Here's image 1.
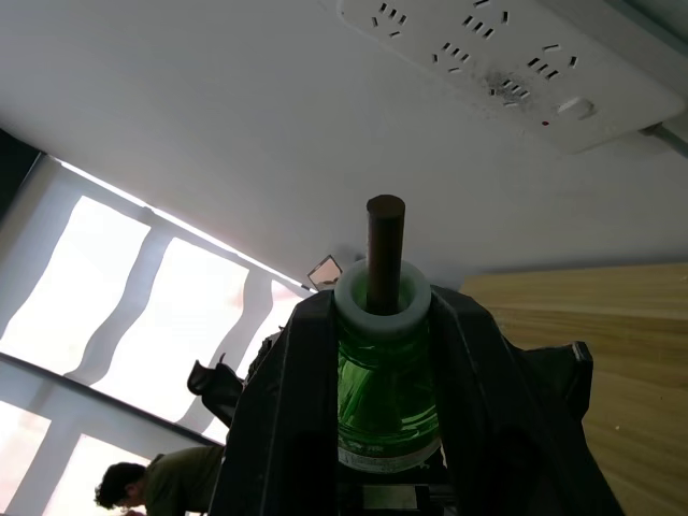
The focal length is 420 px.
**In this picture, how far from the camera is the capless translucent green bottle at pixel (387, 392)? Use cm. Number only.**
9.7

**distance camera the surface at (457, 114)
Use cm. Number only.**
33.3

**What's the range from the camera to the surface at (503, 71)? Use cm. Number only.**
22.8

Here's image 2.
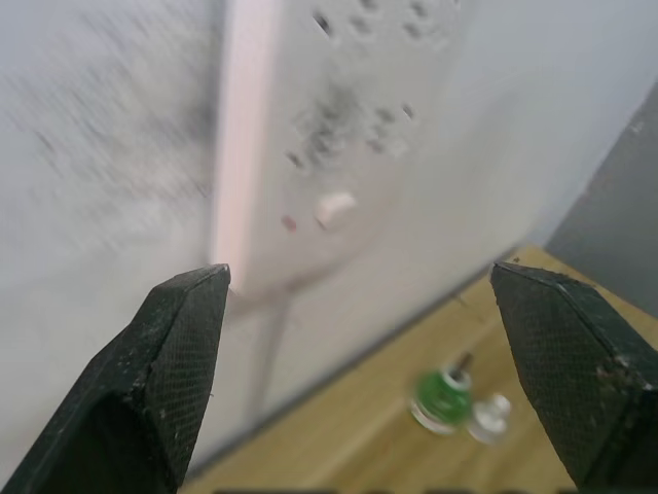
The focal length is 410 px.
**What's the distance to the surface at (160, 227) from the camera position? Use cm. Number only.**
14.7

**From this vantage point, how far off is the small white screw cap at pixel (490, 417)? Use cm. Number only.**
33.2

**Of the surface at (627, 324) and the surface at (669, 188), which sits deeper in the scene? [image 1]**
surface at (627, 324)

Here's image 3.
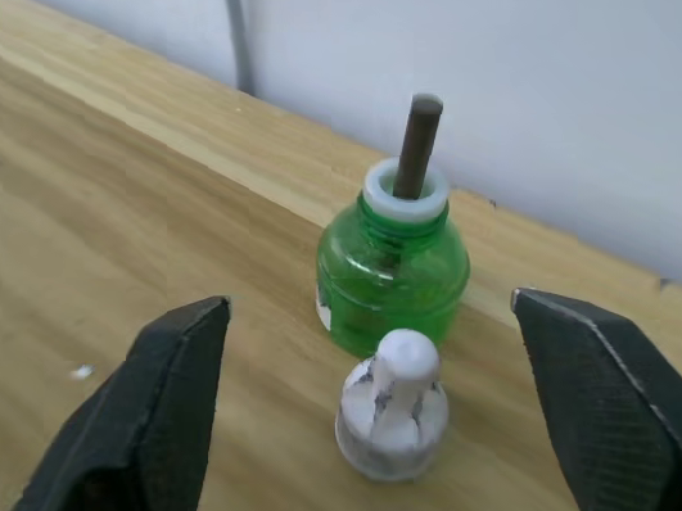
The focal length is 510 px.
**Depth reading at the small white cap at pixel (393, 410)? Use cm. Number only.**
11.2

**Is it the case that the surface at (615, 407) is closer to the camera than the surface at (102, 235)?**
yes

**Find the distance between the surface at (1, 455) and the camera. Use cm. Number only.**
12.8

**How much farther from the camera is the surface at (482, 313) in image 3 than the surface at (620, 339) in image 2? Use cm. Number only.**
10.0

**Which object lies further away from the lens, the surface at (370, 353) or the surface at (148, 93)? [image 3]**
surface at (148, 93)

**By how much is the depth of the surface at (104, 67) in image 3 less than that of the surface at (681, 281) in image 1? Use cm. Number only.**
9.5

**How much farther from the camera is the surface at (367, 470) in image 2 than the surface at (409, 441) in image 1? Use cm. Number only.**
19.3

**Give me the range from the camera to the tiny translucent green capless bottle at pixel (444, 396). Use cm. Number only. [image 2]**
33.0

